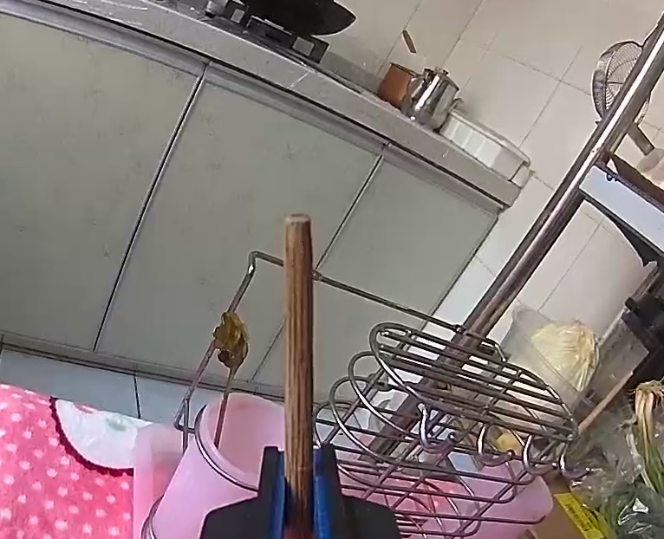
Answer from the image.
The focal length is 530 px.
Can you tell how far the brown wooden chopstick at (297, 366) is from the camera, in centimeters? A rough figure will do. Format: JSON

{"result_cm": 10}

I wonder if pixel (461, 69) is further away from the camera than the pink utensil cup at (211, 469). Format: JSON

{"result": true}

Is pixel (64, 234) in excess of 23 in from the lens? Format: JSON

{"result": true}

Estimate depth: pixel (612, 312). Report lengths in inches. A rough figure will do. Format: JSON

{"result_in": 37}

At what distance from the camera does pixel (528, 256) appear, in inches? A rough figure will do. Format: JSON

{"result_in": 27}

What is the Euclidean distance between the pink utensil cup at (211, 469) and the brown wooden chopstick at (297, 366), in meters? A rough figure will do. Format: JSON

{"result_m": 0.17}

